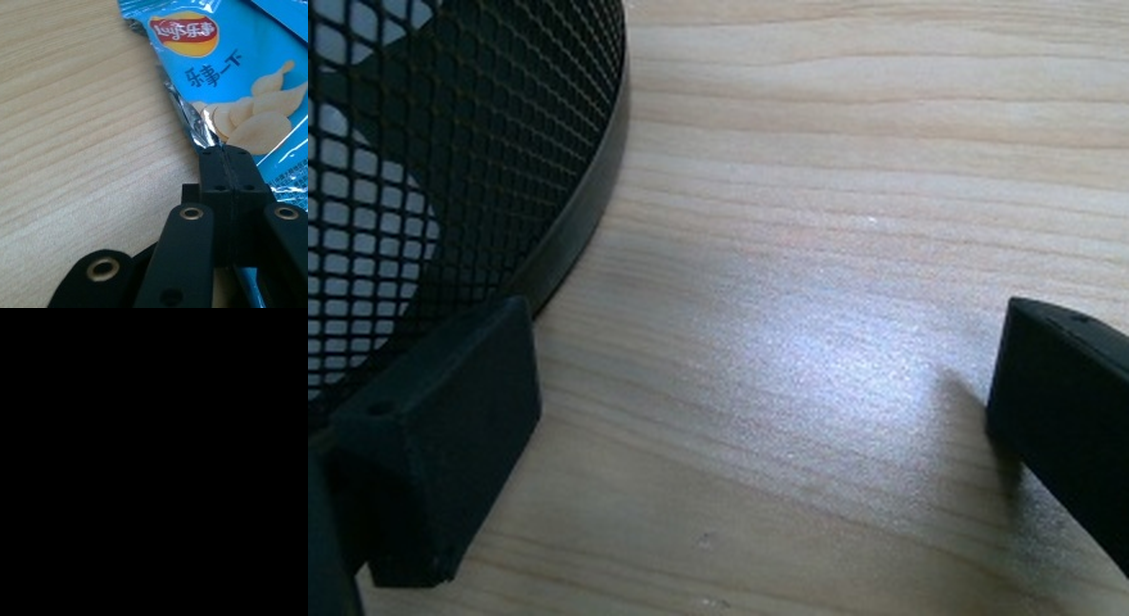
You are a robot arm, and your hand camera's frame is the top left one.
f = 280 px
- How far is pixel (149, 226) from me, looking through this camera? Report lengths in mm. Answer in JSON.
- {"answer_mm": 109}
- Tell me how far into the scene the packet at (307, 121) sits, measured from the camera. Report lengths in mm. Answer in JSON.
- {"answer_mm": 127}
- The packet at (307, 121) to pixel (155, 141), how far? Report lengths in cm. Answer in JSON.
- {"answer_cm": 7.4}
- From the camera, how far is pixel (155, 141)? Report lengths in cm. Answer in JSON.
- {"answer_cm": 12.8}
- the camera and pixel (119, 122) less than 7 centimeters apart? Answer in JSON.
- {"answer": false}
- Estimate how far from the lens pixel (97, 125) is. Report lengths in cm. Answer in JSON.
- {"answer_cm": 13.1}
